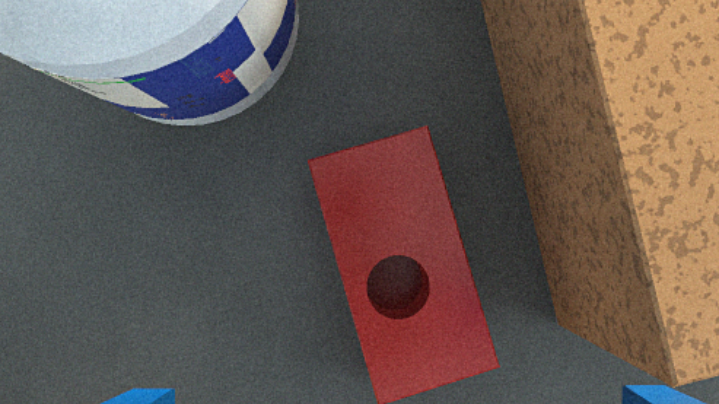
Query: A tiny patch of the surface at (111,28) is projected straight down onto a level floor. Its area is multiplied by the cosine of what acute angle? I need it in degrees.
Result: 53
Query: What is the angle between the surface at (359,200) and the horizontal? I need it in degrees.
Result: 0
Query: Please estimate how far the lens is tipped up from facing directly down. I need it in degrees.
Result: 1
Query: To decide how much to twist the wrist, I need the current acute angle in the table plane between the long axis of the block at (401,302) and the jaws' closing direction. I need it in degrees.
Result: 74
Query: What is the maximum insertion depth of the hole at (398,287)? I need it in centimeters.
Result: 2
